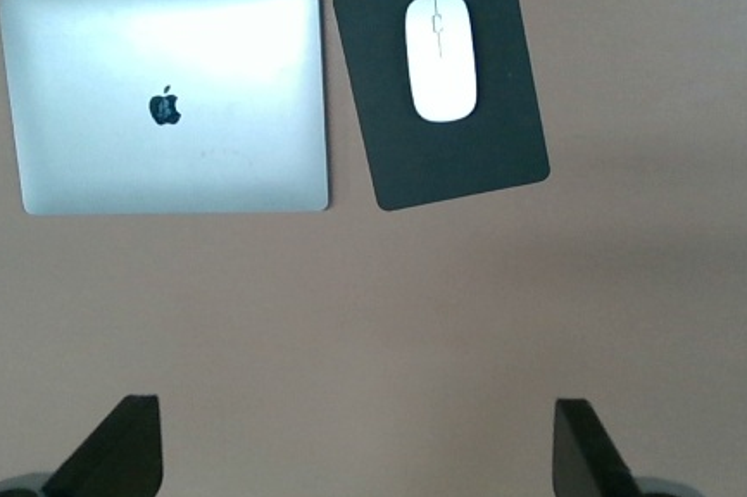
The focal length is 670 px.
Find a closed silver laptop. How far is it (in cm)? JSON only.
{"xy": [166, 99], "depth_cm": 62.2}
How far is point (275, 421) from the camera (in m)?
0.68
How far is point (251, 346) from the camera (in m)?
0.67
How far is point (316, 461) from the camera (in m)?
0.68
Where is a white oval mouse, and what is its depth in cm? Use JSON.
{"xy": [442, 57], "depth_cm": 58.3}
